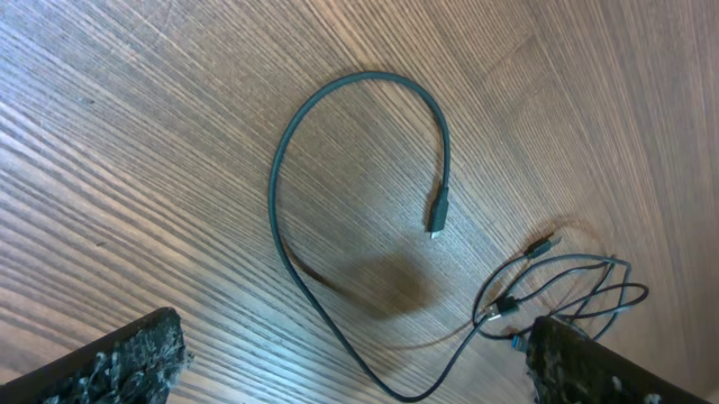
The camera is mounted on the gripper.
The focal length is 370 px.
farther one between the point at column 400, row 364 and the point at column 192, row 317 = the point at column 400, row 364
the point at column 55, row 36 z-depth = 14.7 cm
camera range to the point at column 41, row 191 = 17.0 cm
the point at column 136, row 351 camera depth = 7.6 cm
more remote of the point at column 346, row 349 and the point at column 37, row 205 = the point at column 346, row 349
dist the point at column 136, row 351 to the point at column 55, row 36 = 14.5 cm
